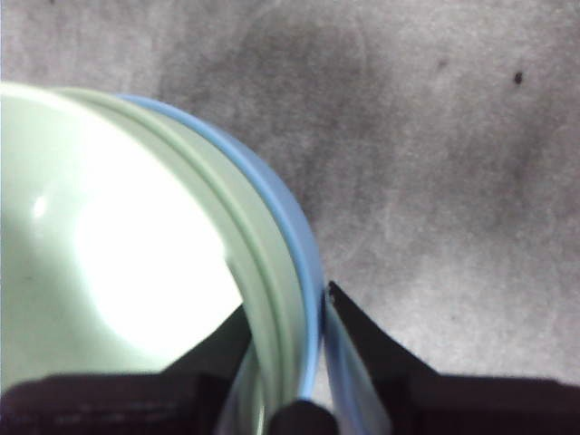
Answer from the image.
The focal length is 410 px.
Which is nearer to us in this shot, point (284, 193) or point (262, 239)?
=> point (262, 239)
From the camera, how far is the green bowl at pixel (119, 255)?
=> 0.154 m
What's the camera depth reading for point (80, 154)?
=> 0.133 m
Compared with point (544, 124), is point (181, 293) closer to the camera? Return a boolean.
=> false
